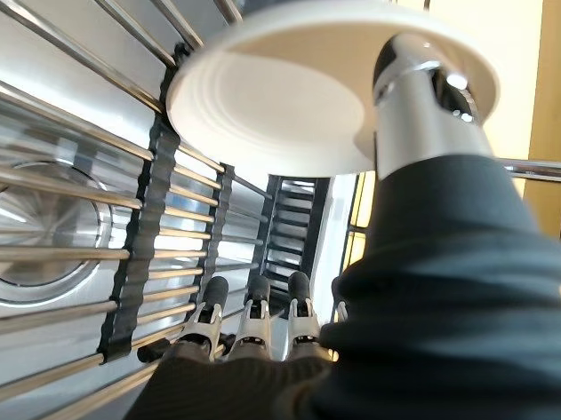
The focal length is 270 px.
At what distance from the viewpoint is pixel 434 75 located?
7.4cm

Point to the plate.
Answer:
(269,110)

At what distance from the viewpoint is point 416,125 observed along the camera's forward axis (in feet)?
0.226

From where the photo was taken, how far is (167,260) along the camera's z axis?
207 mm

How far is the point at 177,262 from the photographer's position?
0.217 m

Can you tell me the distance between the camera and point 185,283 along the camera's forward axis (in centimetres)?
22.8

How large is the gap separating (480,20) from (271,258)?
0.561 metres

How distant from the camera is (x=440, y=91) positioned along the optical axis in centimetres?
7.1

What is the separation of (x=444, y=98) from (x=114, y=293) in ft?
0.641

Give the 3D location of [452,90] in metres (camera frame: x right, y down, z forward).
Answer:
(0.043, -0.030, 0.071)

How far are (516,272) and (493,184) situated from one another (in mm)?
19

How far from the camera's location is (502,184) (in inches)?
2.18

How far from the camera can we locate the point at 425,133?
67 millimetres

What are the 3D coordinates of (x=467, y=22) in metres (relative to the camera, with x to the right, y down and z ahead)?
(0.333, -0.335, 0.499)
